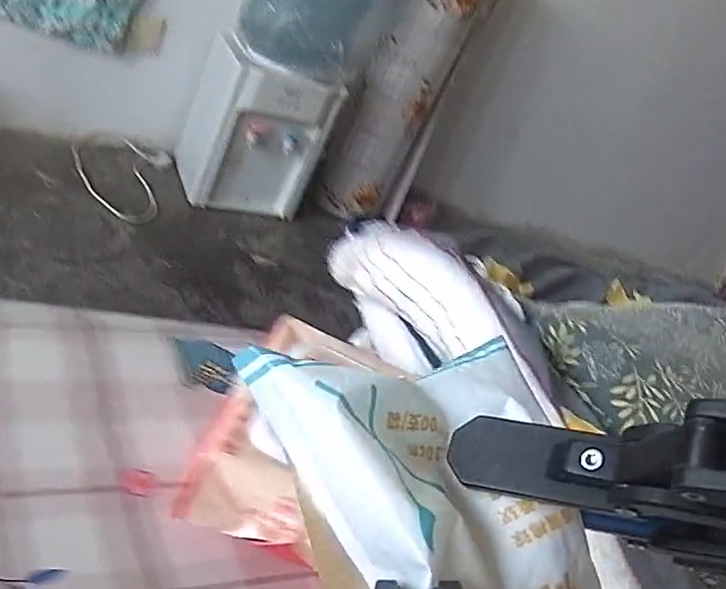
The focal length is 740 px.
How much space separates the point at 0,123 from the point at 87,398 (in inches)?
53.74

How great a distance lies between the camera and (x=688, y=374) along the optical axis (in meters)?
0.58

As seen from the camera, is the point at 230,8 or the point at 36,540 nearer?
the point at 36,540

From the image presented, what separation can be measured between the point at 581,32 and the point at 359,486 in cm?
194.8

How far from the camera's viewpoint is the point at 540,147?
2041mm

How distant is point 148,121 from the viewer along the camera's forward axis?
166.6 cm

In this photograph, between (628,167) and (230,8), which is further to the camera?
(628,167)

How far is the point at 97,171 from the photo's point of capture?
1.58 meters

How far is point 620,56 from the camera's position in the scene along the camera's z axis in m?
1.92

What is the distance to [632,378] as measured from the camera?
544 millimetres

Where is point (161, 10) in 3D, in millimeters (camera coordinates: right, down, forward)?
(-447, -642, 1518)

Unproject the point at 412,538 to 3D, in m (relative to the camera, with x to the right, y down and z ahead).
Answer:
(0.009, 0.046, 0.135)

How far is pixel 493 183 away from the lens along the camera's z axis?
2.07 m

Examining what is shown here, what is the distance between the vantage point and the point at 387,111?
1682 mm

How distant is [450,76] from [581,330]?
125.9cm

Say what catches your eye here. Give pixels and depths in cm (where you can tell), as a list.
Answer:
- water dispenser [268, 136]
- grey leaf-print pillow [665, 353]: 60.0 cm

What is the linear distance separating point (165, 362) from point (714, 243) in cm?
247.4

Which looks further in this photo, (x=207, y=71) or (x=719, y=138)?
(x=719, y=138)
